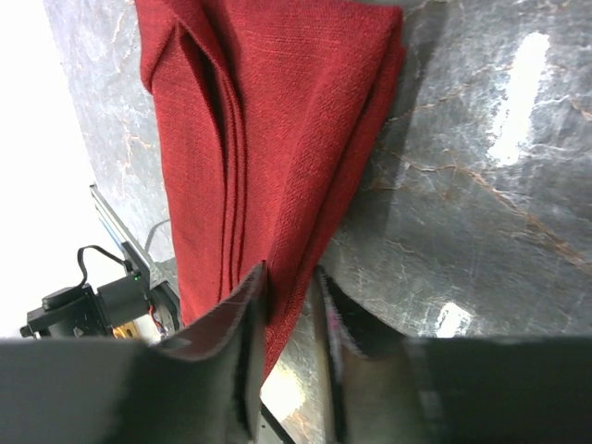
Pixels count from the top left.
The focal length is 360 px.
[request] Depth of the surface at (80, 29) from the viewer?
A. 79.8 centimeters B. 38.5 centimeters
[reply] B
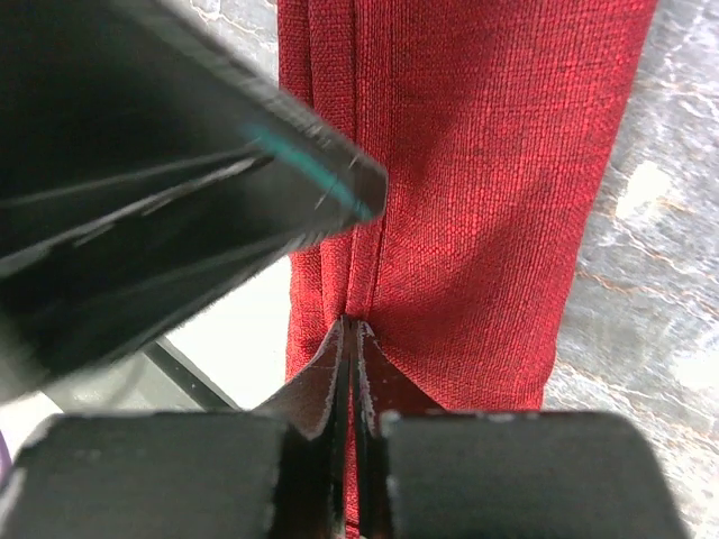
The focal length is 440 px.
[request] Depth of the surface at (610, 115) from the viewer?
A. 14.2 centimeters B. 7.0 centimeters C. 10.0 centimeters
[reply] C
